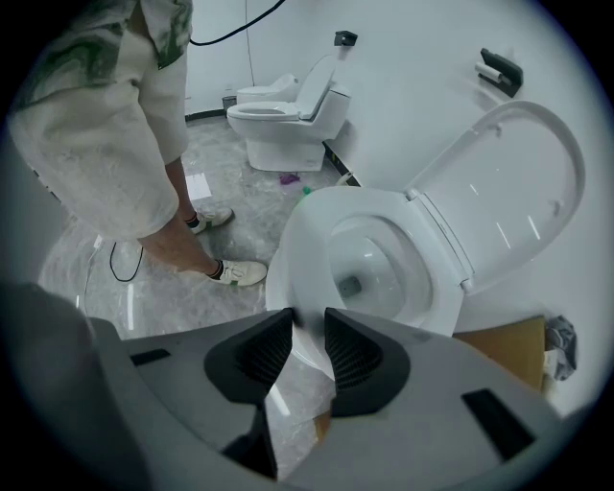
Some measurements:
What's the depth to the point at (342, 142)? Reply in plain English.
Answer: The camera is 109.0 centimetres from the point at (342, 142).
Depth of the point at (389, 190) from the viewer? Reply in plain English.
Answer: The point at (389, 190) sits about 83.3 centimetres away.
distance from the point at (389, 151) to the point at (342, 142)? Reply in plain English.
Answer: Looks like 50.5 centimetres.
In this picture, how far from the camera is the point at (224, 246)? Reply in plain English.
Answer: 69.4 centimetres, roughly.
